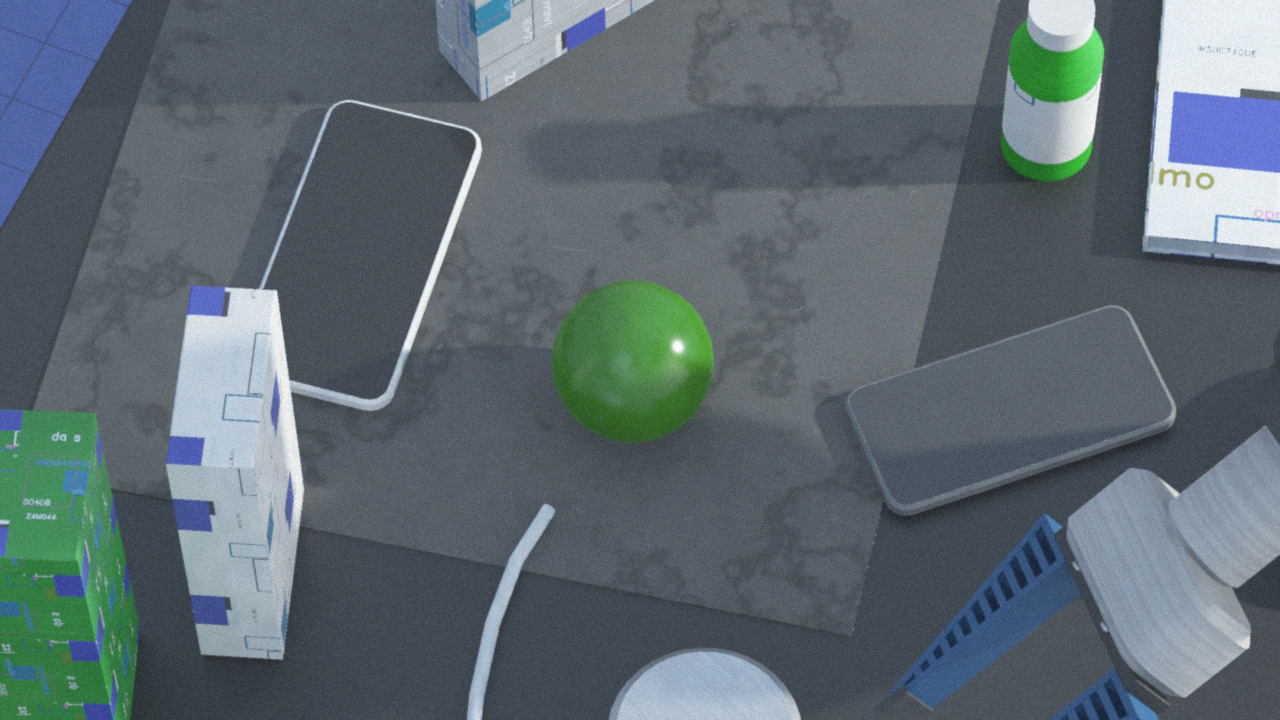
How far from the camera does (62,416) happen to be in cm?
202.9

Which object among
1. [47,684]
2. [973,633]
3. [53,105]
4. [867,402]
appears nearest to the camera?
[973,633]

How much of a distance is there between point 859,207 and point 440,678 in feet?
1.02

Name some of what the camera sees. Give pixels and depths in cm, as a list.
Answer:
- phone (366, 248): 228.8 cm

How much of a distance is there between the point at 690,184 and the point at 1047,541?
493 millimetres

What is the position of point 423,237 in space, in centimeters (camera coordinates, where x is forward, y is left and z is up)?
(229.1, 10.1, 5.7)

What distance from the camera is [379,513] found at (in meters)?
2.23

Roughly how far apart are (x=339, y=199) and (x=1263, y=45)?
0.45 m

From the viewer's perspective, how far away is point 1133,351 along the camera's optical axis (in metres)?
2.26

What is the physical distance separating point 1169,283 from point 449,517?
355 millimetres

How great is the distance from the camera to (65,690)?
82.56 inches

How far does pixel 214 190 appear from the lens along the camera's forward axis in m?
2.31

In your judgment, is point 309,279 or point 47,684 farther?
point 309,279

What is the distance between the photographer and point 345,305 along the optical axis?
7.454ft

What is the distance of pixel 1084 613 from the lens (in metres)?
2.20

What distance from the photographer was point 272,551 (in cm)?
212.4

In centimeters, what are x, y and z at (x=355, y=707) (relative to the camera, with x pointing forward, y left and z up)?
(217.7, 12.6, -15.4)

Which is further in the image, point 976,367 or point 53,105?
point 53,105
